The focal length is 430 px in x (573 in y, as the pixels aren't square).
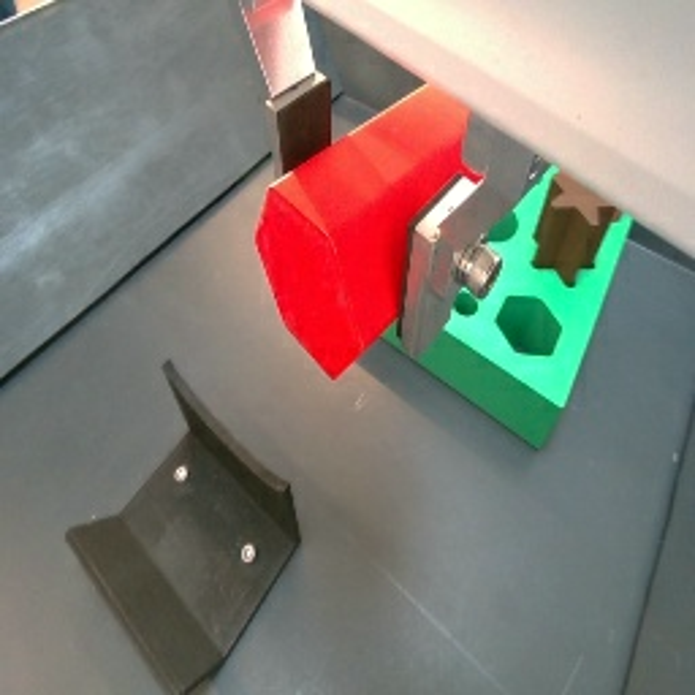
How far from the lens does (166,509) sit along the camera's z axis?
323 millimetres

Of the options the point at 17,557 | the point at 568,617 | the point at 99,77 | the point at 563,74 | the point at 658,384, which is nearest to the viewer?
the point at 563,74

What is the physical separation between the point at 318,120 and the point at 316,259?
0.173 ft

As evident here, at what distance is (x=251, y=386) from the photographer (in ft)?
1.25

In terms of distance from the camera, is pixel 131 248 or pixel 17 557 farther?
pixel 131 248

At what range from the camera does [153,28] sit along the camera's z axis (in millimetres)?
483

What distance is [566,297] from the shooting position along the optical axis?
0.36m

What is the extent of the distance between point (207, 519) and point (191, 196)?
293mm

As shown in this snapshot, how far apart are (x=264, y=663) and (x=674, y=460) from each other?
0.34m

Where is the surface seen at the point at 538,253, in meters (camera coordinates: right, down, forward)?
(0.174, -0.061, 0.369)

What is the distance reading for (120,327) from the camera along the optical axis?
1.374ft

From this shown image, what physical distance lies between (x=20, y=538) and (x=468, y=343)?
36.5cm

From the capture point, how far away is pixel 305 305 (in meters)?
0.14

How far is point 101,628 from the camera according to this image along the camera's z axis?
29.0cm

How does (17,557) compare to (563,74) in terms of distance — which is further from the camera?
(17,557)

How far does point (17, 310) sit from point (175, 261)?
0.15m

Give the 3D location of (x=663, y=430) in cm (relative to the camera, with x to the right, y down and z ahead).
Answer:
(27.2, 5.2, 35.3)

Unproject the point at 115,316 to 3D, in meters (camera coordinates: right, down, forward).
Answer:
(-0.227, -0.024, 0.426)

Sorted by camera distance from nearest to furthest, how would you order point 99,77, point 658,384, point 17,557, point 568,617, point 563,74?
point 563,74
point 568,617
point 17,557
point 658,384
point 99,77

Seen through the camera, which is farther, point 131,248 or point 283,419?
point 131,248

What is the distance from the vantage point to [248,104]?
53.8 cm

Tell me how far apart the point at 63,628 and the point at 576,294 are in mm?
439

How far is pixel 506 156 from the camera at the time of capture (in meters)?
0.10
